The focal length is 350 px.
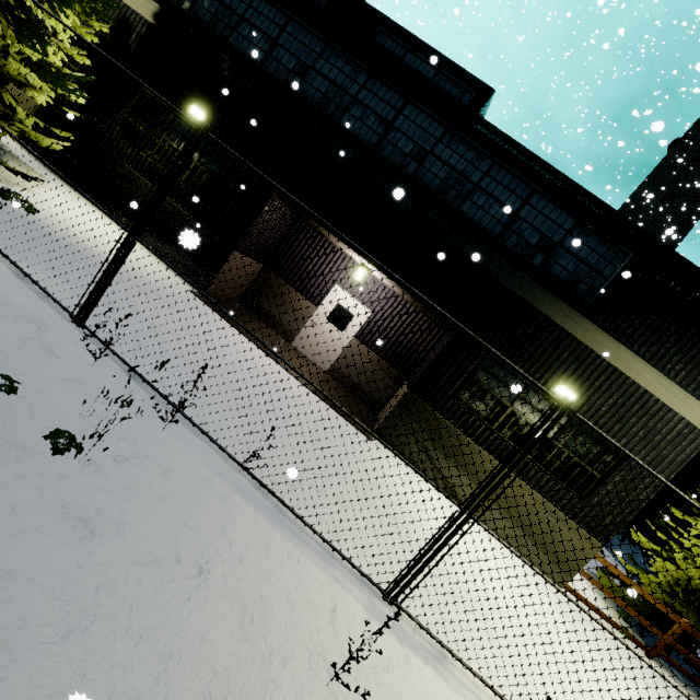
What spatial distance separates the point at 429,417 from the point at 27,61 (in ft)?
38.2

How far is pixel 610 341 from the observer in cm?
826

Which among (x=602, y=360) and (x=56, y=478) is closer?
(x=56, y=478)

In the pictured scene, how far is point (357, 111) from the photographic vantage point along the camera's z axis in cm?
905

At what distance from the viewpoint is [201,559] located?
119 inches

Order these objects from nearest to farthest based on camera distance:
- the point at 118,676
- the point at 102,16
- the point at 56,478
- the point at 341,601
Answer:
1. the point at 118,676
2. the point at 56,478
3. the point at 341,601
4. the point at 102,16

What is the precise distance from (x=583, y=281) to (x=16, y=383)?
10300mm

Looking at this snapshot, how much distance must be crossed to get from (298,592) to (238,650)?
34.3 inches

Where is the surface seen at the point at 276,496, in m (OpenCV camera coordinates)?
(-0.91, 1.79, 4.30)

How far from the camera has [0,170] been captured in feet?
25.2

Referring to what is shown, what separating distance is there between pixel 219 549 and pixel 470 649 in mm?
3534

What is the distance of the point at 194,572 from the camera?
2.88m

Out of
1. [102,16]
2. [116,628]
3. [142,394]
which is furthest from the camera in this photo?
[102,16]

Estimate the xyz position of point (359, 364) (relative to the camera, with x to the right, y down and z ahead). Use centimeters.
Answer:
(30, 47, 1122)

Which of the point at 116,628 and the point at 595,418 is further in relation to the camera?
the point at 595,418

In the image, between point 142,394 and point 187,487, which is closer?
point 187,487

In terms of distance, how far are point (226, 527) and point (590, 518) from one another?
8.98m

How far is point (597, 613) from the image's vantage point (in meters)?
8.84

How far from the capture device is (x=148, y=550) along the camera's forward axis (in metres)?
2.78

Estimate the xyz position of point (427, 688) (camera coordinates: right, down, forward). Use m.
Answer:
(0.76, 3.32, 3.44)

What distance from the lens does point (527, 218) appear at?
8.55 meters

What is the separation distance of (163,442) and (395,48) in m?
14.1

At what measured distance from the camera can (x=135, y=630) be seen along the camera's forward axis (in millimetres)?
2279
